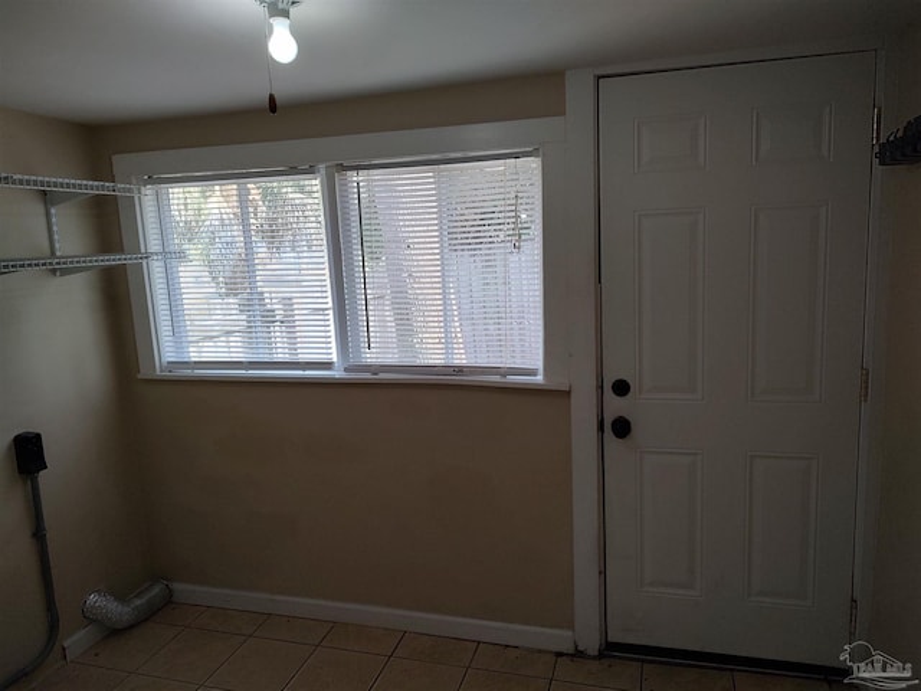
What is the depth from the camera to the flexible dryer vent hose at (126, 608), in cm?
264.8
